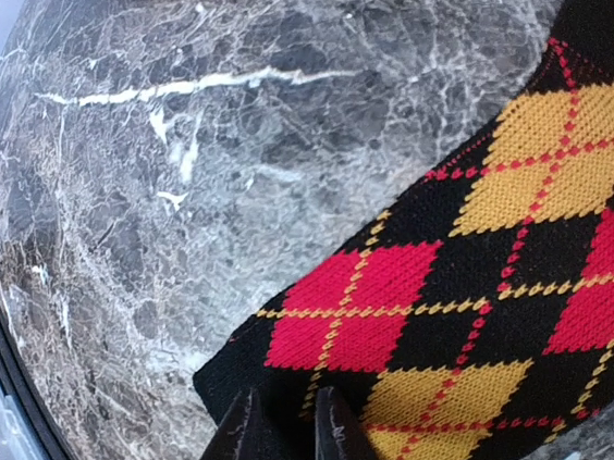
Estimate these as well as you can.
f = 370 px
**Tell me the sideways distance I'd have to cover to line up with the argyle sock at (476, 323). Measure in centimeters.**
right: 4.1

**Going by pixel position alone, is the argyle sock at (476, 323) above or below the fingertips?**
above

